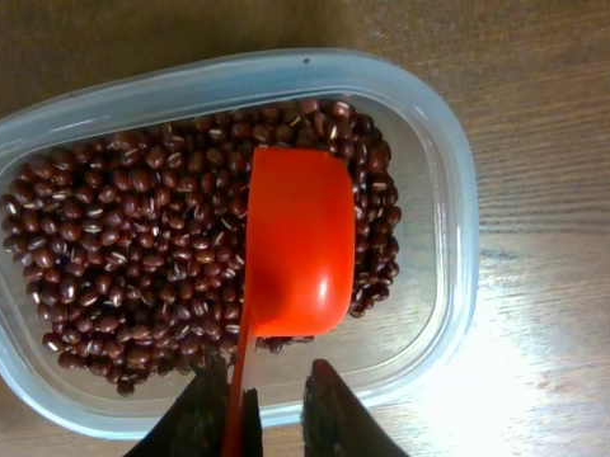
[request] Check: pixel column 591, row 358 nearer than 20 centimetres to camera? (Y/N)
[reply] N.
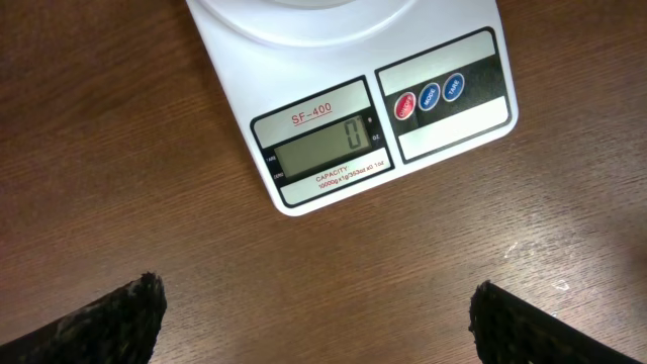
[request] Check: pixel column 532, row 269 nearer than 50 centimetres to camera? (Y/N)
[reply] Y.
